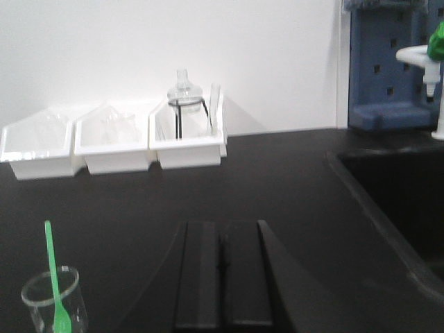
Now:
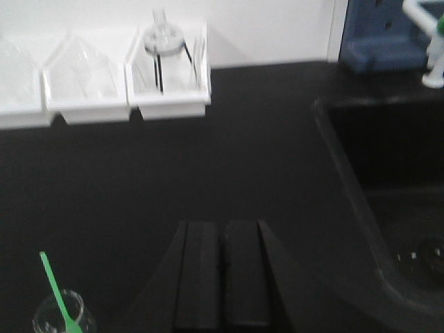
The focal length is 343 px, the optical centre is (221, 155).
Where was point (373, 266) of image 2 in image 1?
[404, 270]
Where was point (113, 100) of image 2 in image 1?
[135, 145]
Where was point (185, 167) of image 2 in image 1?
[199, 198]
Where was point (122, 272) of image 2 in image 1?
[124, 278]
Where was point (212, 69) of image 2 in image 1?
[229, 136]
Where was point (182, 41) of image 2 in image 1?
[201, 98]
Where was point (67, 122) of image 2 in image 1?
[90, 172]
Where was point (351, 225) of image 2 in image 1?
[374, 238]
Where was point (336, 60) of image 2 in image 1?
[345, 127]
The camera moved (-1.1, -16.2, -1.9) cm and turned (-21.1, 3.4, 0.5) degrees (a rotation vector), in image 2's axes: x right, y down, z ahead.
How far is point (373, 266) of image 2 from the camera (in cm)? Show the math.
Match in image 1: (404, 270)
Lens distortion: small
With the camera's turn undone = (404, 270) rotated by (21.1, -3.4, -0.5) degrees = (371, 137)
Shift in y = 137 - 266 = -129 px
Pixels from centre = 137 - 155 = -18 px
Depth = (focal length * move down - pixels from centre * move ahead) / shift = (343 * (-16.2) - (-18) * (-1.9)) / (-129) = (-5556.6 - 34.2) / (-129) = -5590.8 / (-129) = 43.3 cm
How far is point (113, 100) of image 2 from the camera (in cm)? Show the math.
Match in image 1: (135, 145)
Lens distortion: small
With the camera's turn undone = (135, 145) rotated by (21.1, -3.4, -0.5) degrees = (104, 11)
Shift in y = 11 - 100 = -89 px
Pixels from centre = 11 - 155 = -144 px
Depth = (focal length * move down - pixels from centre * move ahead) / shift = (343 * (-16.2) - (-144) * (-1.9)) / (-89) = (-5556.6 - 273.6) / (-89) = -5830.2 / (-89) = 65.5 cm
